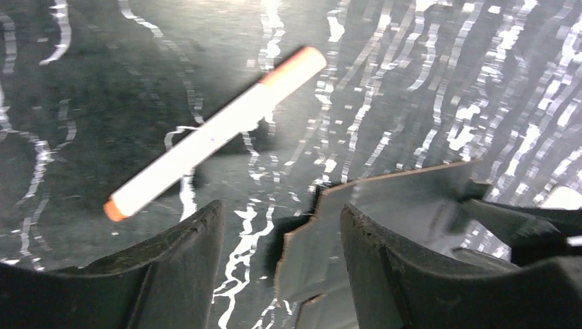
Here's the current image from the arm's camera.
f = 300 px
Which one's nearer, point (105, 142) or point (364, 306)?
Point (364, 306)
What's the range from the camera to point (141, 182)? Give it in centimeters. Roughly is fine. Spell it out.
Fourteen centimetres
Taking 2 centimetres as the threshold, is point (562, 269) beyond it from the camera?
Yes
When you look at this photo, can you tell me which of the two, point (122, 101) or point (77, 248), is positioned farther away from the camera that took it?
Point (77, 248)
how far away is point (218, 177) from point (77, 248)
Give it in centimeters. Roughly is fine. Spell it out.
Eight centimetres
If I'm looking through this camera, how far away is point (218, 177)? Give it in centimeters. Roughly is fine. Spell it out.
Sixteen centimetres
Estimate the true distance between point (364, 306) and point (122, 101). Give it in centimeters. Roughly is fine. Spell it out.
Twelve centimetres
